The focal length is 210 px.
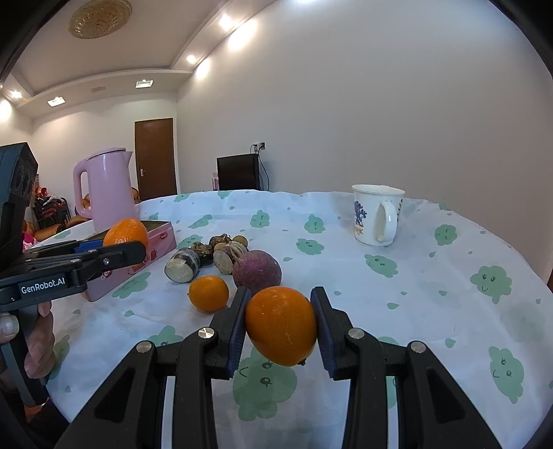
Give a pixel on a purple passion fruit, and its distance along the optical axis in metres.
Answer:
[256, 271], 0.197 metres

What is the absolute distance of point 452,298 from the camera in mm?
178

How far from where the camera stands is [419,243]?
0.309m

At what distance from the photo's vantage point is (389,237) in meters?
0.301

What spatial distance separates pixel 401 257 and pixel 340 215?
18.1cm

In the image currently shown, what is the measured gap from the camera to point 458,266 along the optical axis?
8.46 inches

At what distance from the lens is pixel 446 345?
0.409 ft

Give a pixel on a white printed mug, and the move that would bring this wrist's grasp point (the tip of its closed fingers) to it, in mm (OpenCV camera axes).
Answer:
(375,214), offset (155, -75, 191)

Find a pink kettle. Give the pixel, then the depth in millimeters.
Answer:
(107, 188), 394 millimeters

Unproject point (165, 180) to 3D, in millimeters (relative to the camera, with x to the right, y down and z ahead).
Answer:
(-2399, -1216, 3911)

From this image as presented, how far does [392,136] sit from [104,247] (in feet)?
4.495

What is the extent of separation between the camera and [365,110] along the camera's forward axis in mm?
1097

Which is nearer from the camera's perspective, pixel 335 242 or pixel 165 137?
pixel 335 242

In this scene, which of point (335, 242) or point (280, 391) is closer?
point (280, 391)

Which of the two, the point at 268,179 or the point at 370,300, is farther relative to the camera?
the point at 268,179

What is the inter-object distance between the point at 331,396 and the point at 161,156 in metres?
4.751

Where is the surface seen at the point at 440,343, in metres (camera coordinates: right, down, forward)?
(0.142, 0.093, 0.129)

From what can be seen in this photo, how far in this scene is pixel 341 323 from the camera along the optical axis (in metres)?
0.084

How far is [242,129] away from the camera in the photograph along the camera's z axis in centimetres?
206.9

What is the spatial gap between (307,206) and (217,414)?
0.430 metres
